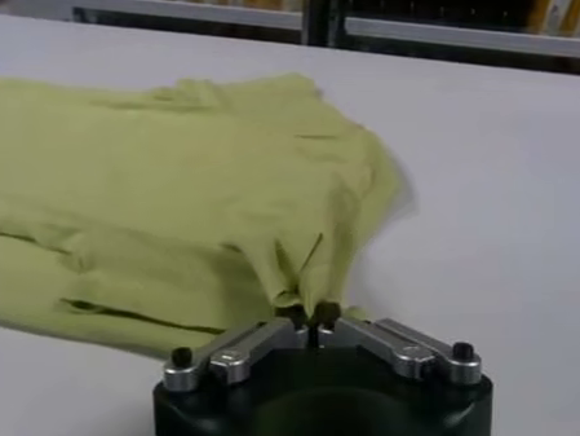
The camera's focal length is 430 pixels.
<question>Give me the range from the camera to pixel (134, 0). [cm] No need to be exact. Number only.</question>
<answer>113</answer>
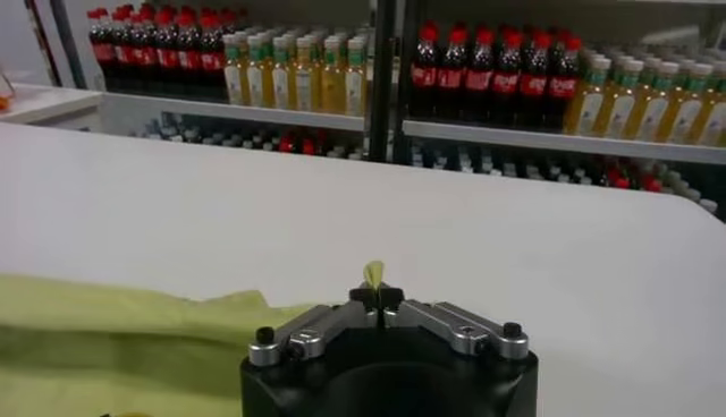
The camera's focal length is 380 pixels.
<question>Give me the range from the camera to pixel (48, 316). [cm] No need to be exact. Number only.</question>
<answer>28</answer>
